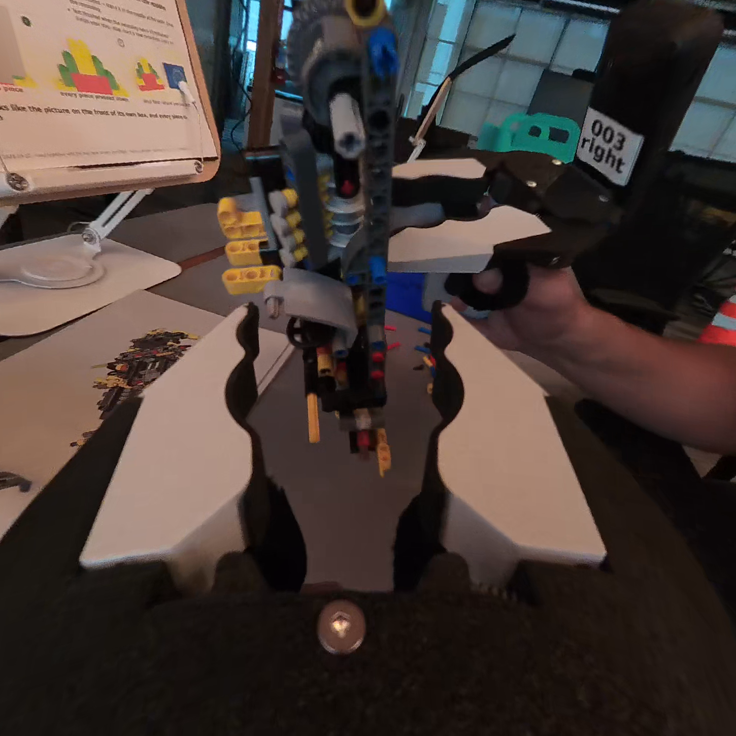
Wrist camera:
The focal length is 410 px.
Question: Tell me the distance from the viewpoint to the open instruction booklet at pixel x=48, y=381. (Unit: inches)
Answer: Approximately 11.9 inches.

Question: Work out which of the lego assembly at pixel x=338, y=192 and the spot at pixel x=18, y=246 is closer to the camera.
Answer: Should be the lego assembly at pixel x=338, y=192.

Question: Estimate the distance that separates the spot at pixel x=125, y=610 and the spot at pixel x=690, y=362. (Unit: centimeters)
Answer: I get 41.3 centimeters.

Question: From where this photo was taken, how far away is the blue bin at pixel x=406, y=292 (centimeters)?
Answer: The blue bin at pixel x=406, y=292 sits about 53.8 centimeters away.

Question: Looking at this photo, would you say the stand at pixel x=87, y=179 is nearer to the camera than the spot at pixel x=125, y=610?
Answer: No

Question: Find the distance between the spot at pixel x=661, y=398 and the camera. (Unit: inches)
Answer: The camera is 13.6 inches from the spot at pixel x=661, y=398.

